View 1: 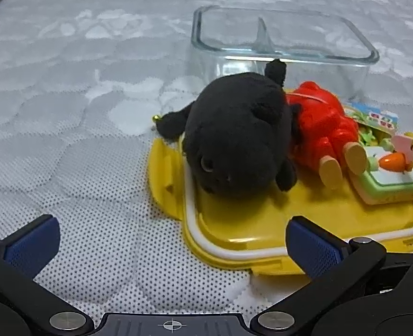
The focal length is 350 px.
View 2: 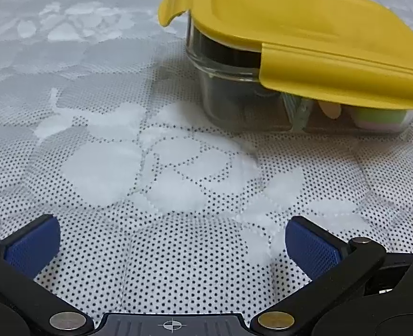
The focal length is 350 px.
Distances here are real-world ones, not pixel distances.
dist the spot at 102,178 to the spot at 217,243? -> 0.076 m
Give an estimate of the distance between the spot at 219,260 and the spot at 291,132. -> 0.114 m
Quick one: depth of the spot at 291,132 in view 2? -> 0.241 m
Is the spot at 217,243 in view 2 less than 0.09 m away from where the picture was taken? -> no
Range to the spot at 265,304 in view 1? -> 0.188 m
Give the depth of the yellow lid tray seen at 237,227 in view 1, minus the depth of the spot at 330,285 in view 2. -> 0.144 m
